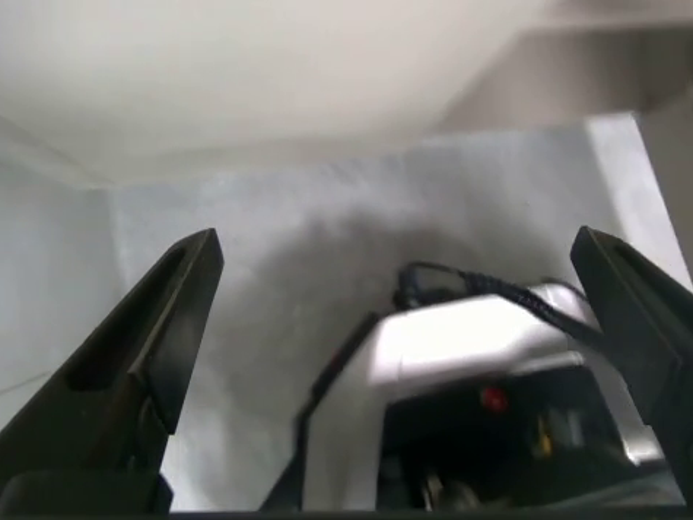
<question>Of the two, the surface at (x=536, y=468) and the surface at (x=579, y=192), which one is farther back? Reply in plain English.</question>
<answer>The surface at (x=579, y=192), by depth.</answer>
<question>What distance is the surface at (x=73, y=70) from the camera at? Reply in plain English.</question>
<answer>Maybe 274 millimeters.</answer>
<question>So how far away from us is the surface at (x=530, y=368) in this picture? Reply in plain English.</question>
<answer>Roughly 550 millimeters from the viewpoint.</answer>
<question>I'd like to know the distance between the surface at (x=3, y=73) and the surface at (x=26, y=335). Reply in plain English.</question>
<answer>It comes to 278 millimeters.</answer>
